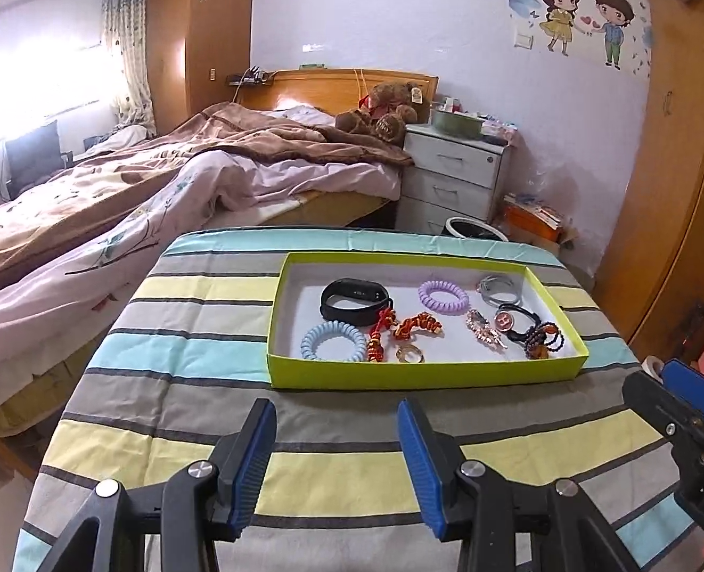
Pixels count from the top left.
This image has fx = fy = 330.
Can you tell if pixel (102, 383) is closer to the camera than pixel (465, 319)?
yes
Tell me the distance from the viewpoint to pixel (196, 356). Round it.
approx. 10 in
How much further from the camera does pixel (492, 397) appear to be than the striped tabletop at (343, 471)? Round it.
approx. 2 in
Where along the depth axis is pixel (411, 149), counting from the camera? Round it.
approx. 48 in
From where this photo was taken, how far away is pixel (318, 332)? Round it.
approx. 11 in
